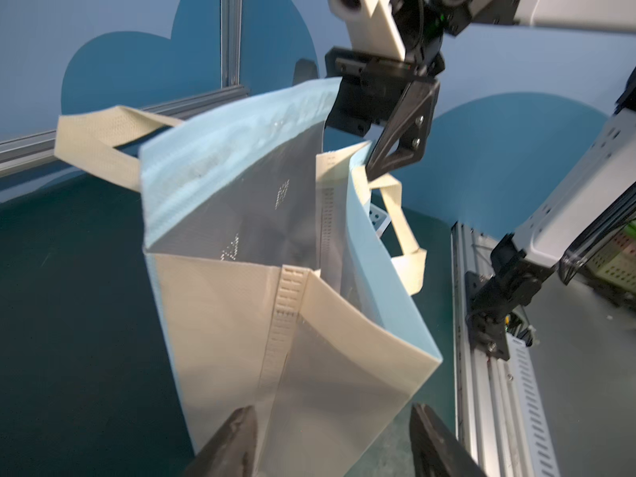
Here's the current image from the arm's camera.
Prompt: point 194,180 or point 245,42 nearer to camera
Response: Point 194,180.

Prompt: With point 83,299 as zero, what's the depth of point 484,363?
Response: 3.0 inches.

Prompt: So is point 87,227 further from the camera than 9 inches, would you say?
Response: Yes.

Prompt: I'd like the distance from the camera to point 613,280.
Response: 24.6 inches.

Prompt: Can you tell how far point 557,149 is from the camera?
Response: 22.2 inches.

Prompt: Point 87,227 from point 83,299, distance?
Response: 4.6 inches.

